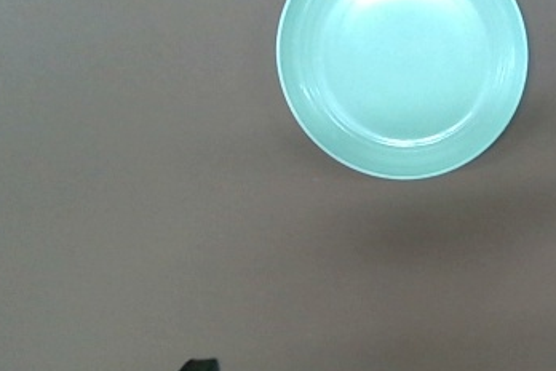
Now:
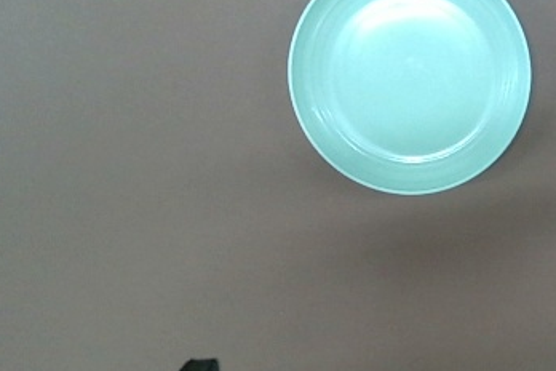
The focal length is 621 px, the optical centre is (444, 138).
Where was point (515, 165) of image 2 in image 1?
[507, 154]
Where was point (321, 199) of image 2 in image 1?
[306, 179]
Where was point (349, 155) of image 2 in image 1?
[336, 136]
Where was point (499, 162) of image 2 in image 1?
[490, 150]
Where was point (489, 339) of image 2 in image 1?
[472, 330]
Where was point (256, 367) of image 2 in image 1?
[233, 346]
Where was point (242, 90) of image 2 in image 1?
[228, 63]
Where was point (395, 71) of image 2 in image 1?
[387, 51]
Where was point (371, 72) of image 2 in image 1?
[362, 51]
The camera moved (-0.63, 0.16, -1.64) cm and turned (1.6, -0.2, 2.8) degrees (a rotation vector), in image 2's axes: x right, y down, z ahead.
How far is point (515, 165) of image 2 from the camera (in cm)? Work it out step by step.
Match in image 1: (507, 154)
Lens distortion: small
With the camera's turn undone = (507, 154) rotated by (-1.6, 0.2, -2.8) degrees = (510, 168)
Parallax in x = 510 − 515 = -5 px, too small to triangulate
Depth by eye ≈ 54.1 cm
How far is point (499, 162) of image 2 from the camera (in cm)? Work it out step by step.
Match in image 1: (490, 150)
Lens distortion: small
With the camera's turn undone = (490, 150) rotated by (-1.6, 0.2, -2.8) degrees = (493, 165)
Parallax in x = 493 − 499 = -6 px, too small to triangulate
Depth by eye ≈ 54.0 cm
